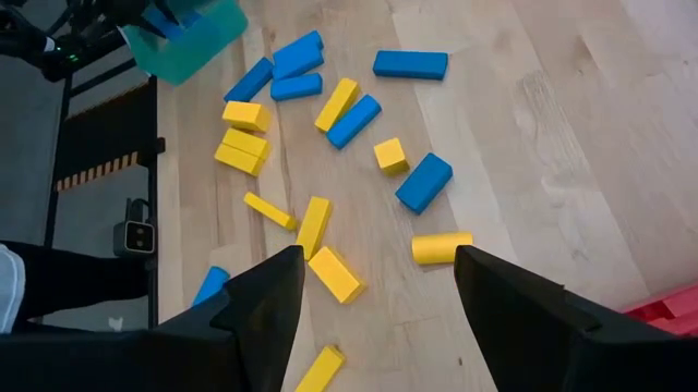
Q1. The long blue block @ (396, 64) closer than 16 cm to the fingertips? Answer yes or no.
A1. No.

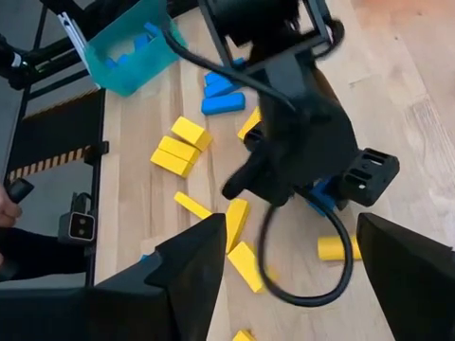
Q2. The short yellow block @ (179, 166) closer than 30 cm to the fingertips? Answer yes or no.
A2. No.

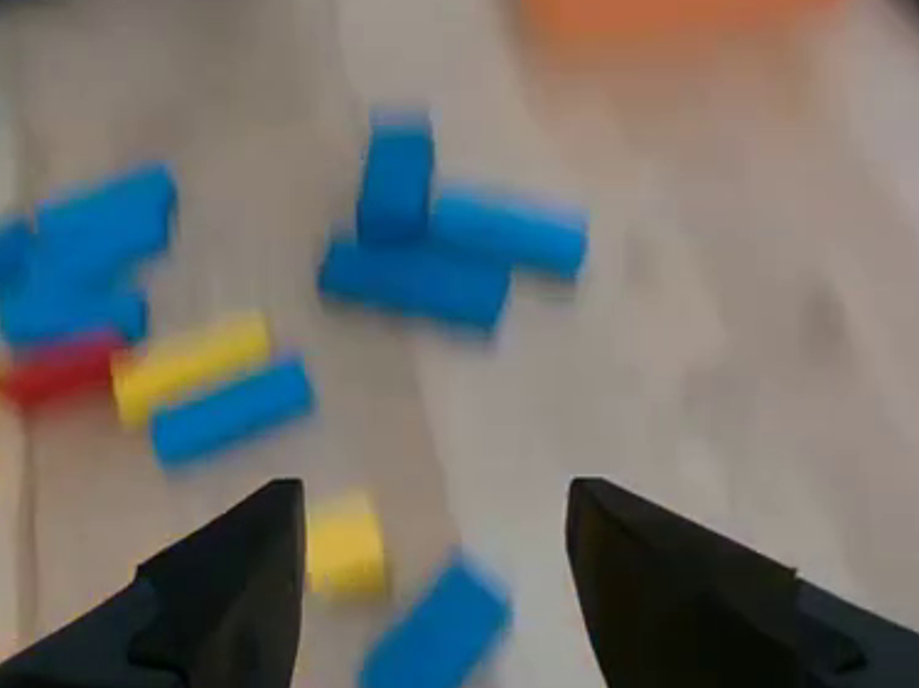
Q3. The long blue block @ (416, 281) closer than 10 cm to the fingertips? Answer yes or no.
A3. No.

